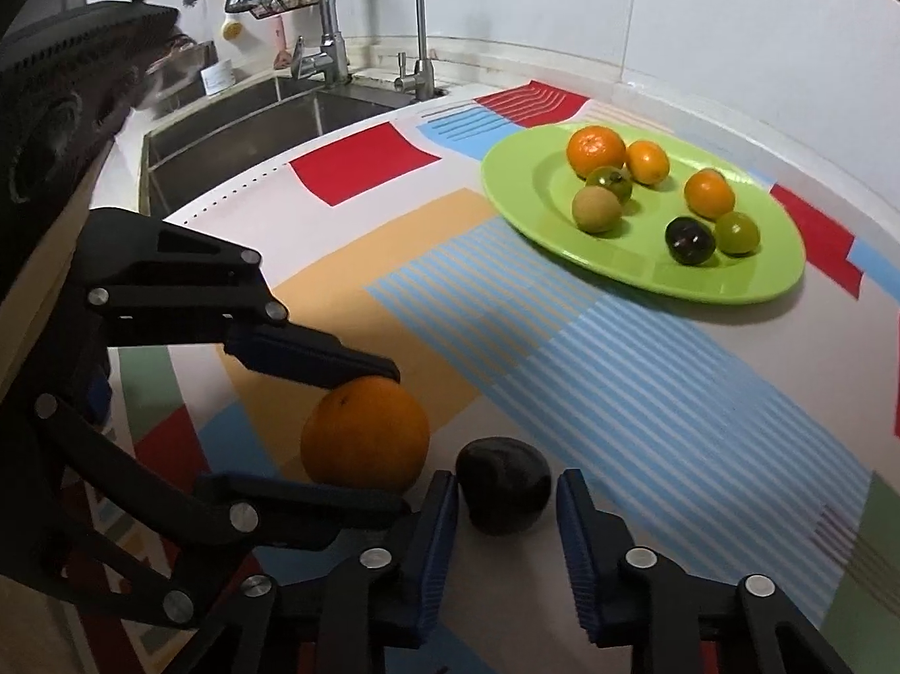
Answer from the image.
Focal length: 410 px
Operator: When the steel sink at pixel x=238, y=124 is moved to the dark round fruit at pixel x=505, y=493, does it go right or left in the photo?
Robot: right
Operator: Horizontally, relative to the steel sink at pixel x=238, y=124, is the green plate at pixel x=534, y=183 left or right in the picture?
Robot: right
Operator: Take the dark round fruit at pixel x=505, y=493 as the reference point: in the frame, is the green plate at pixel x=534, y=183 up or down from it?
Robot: up
